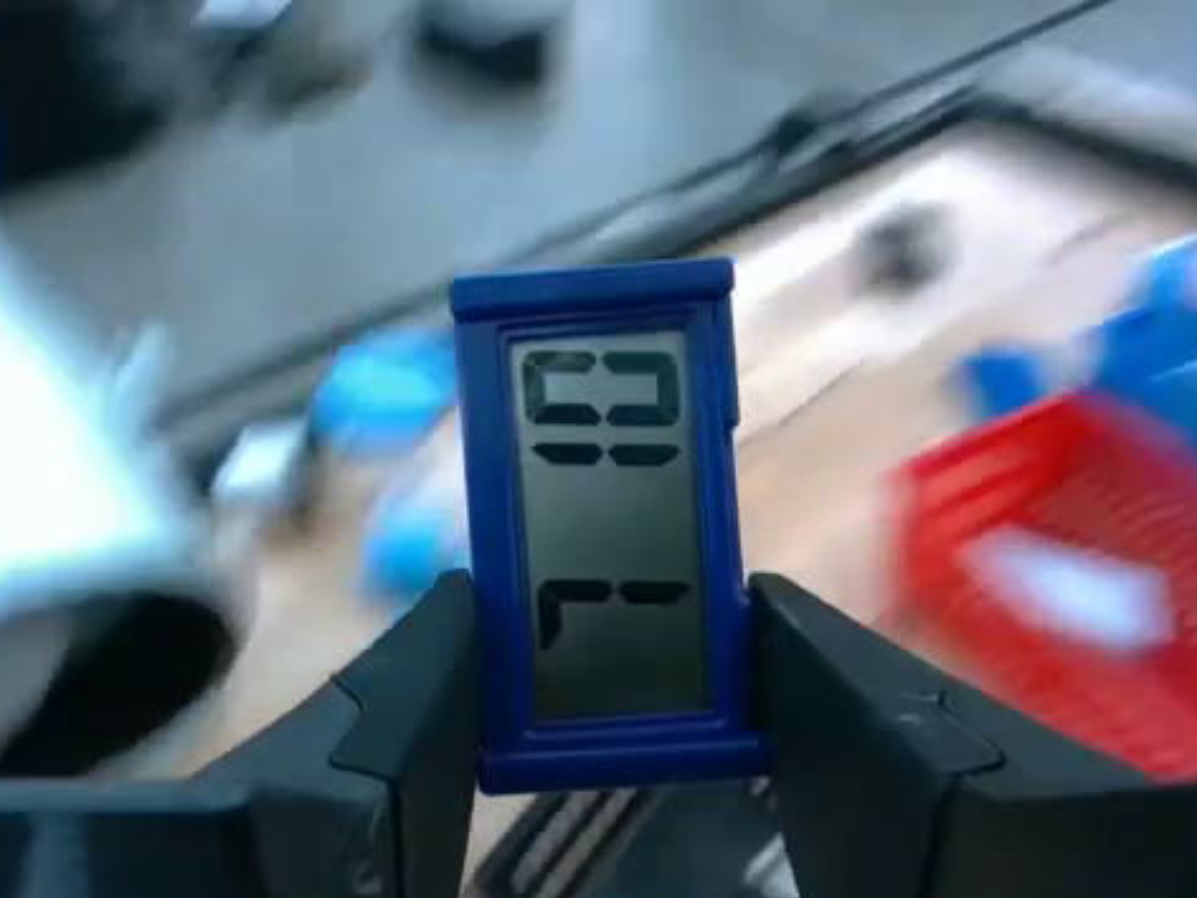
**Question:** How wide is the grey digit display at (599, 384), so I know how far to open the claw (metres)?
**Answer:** around 0.020 m

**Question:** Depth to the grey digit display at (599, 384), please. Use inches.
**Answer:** around 3.8 in

